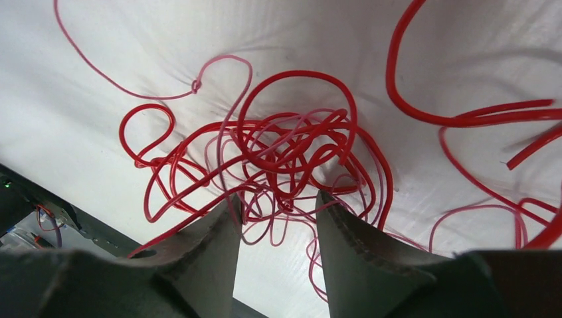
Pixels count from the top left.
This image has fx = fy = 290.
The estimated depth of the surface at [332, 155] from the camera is 125 mm.
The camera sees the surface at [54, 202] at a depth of 408 mm.
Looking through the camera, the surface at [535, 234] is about 119 mm away.
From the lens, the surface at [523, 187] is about 108 mm away.
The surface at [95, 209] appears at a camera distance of 354 mm.
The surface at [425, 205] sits 133 mm from the camera.
